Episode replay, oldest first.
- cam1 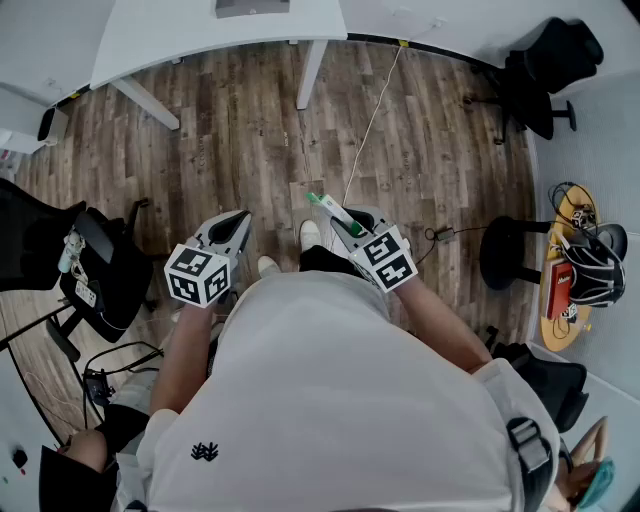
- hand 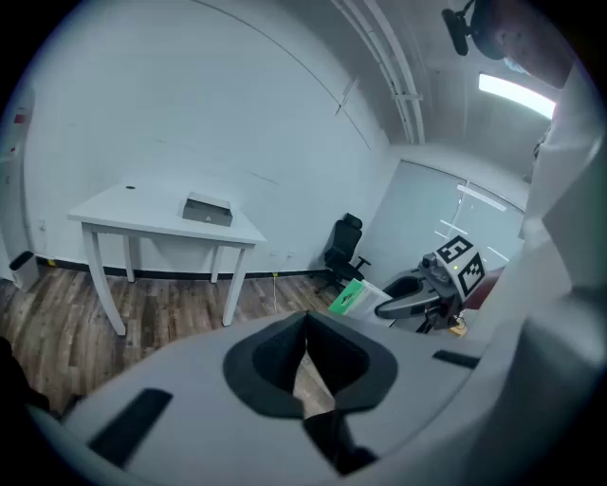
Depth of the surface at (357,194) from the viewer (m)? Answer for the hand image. ~1.96 meters.
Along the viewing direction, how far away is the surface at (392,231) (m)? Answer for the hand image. ~1.88 meters.
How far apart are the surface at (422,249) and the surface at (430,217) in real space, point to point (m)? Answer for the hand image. ~0.43 meters.
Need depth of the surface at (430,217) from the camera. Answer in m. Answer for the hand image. ~1.51 meters.
